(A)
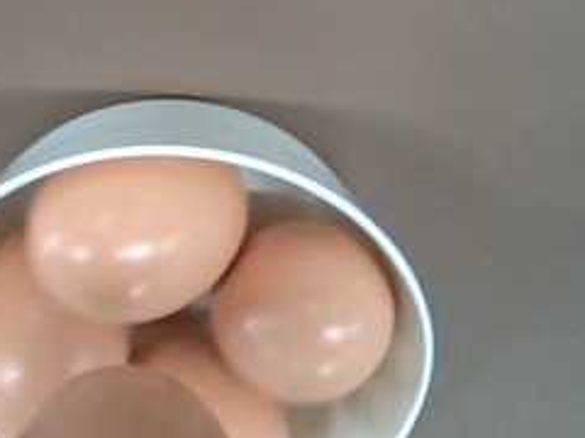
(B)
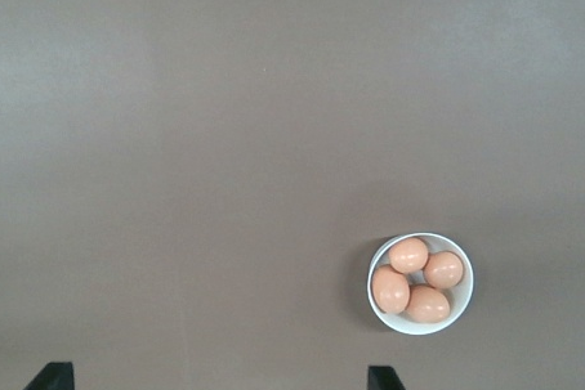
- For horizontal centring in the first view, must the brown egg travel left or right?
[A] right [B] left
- A
